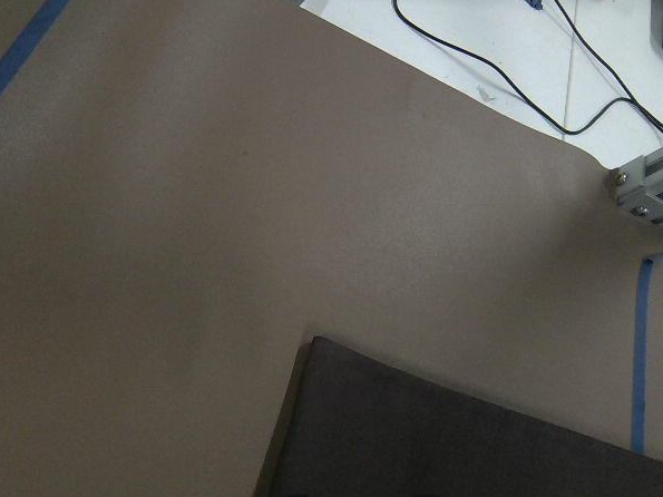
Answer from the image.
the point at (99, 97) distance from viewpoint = 26.1 cm.
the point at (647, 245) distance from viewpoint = 36.8 cm.
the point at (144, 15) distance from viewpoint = 28.4 cm.
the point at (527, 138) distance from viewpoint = 36.0 cm.
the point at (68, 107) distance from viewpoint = 25.3 cm.
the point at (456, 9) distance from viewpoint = 54.1 cm.
